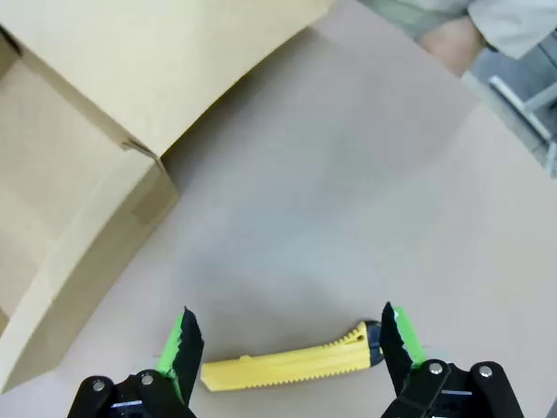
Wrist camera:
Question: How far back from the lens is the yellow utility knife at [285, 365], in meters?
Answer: Looks like 0.229 metres.

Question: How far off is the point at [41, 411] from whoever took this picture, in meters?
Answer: I'd estimate 0.200 metres.

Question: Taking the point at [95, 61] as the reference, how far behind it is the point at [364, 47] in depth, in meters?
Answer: Approximately 0.127 metres.

